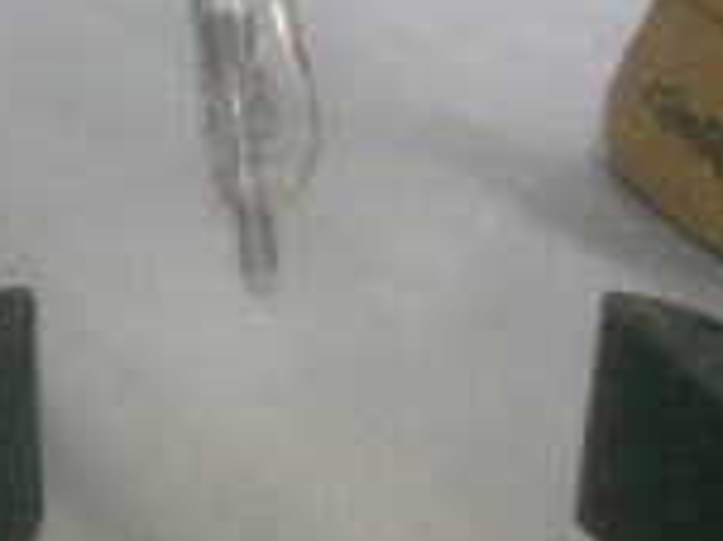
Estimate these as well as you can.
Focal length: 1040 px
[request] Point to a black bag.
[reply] I don't see the black bag anywhere in the frame.
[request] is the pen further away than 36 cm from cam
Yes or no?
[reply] No.
